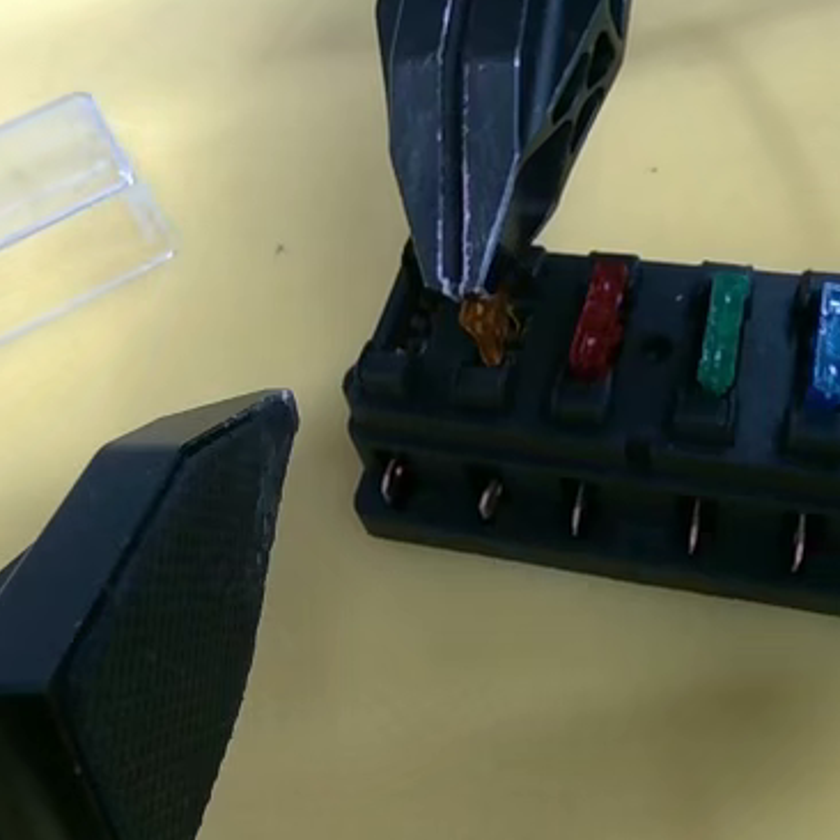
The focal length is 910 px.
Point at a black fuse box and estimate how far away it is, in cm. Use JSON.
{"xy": [751, 492], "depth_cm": 12.3}
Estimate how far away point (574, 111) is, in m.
0.120
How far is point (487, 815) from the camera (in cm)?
12.3
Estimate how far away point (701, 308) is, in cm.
13.4
